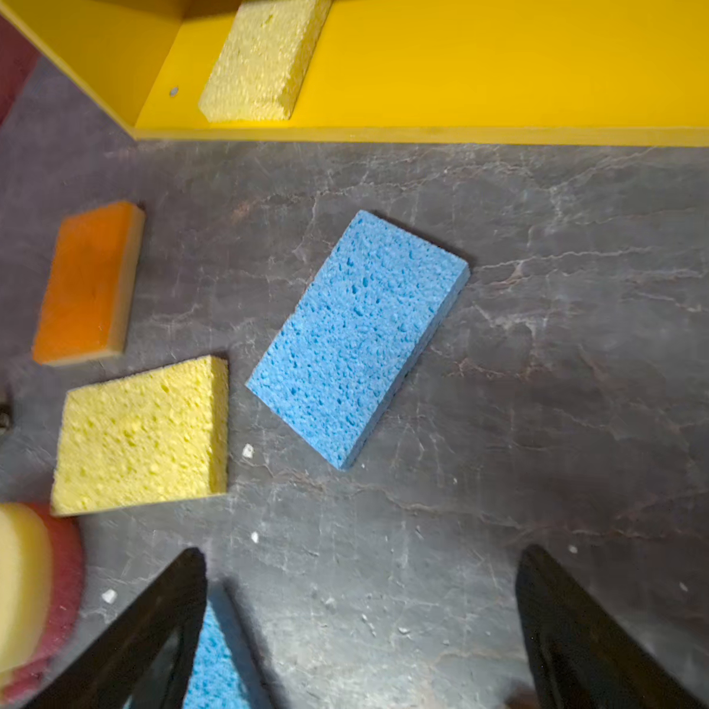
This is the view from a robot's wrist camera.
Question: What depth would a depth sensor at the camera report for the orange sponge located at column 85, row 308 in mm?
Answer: 288 mm

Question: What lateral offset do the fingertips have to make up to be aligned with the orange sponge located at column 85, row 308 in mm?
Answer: 197 mm to the left

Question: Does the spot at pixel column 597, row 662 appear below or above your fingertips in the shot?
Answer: below

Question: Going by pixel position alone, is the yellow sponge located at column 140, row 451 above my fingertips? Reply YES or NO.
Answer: YES

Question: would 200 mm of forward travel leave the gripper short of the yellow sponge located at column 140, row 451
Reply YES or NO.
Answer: NO

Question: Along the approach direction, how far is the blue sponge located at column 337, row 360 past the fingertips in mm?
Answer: 128 mm

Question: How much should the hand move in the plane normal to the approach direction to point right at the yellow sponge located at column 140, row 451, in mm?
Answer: 130 mm to the left and 71 mm down

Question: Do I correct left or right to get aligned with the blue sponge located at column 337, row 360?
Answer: left

